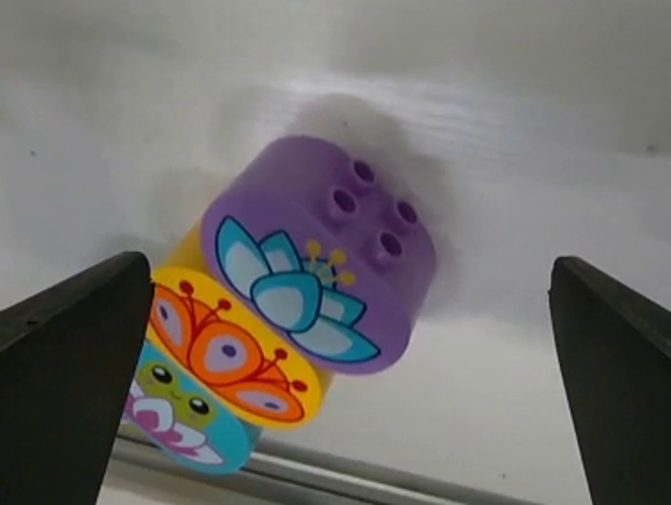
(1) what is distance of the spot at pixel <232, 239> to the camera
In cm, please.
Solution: I'd estimate 18.3 cm.
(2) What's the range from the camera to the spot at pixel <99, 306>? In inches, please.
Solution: 5.0 in or so.
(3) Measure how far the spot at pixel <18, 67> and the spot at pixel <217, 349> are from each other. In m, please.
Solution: Approximately 0.106 m.
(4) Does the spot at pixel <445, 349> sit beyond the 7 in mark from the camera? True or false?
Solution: true
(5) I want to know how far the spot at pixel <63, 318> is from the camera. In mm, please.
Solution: 113 mm.
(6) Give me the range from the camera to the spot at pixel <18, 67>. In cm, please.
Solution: It's roughly 21.6 cm from the lens.
